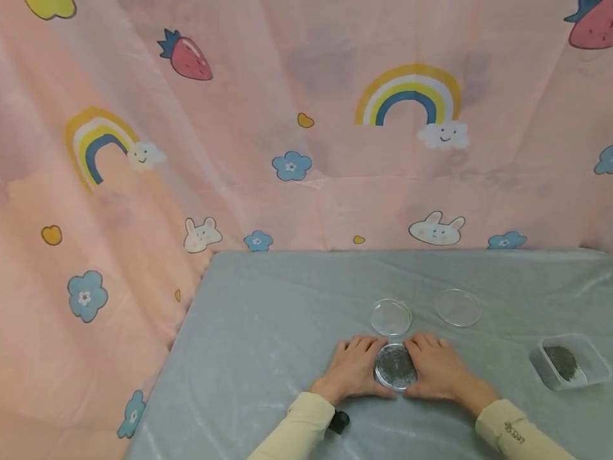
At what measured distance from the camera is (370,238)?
786 millimetres

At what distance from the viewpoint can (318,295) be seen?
2.394ft

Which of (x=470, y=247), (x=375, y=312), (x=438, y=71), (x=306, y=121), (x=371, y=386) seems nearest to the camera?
(x=438, y=71)

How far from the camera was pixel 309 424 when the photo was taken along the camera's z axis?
0.456 meters

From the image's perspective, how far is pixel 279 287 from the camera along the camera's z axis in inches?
30.34

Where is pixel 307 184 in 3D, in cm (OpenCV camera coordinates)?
(0.4, -11.6, 70.6)

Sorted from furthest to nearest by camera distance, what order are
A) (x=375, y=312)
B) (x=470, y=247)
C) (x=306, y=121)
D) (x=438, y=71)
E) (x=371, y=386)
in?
(x=470, y=247) > (x=375, y=312) > (x=306, y=121) > (x=371, y=386) > (x=438, y=71)

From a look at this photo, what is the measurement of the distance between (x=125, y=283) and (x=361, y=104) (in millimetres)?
560

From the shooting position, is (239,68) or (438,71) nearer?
(438,71)

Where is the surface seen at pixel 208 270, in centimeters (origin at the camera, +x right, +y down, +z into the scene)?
(-26.3, 12.1, 85.6)

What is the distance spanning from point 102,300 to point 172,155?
35.1 centimetres

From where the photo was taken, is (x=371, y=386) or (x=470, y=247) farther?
(x=470, y=247)

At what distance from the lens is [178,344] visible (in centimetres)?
71.5

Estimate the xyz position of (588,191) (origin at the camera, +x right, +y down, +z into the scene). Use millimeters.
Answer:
(574, -88, 586)

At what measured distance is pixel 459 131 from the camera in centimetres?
54.4

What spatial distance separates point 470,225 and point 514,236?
113mm

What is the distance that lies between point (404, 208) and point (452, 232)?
0.473 ft

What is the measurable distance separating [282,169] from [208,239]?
0.340m

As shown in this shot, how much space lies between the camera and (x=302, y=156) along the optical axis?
2.168ft

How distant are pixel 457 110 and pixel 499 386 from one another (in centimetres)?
55.0

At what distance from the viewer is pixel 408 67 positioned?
1.594ft

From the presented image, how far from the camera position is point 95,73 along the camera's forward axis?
1.875 ft

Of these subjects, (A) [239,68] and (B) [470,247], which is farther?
(B) [470,247]
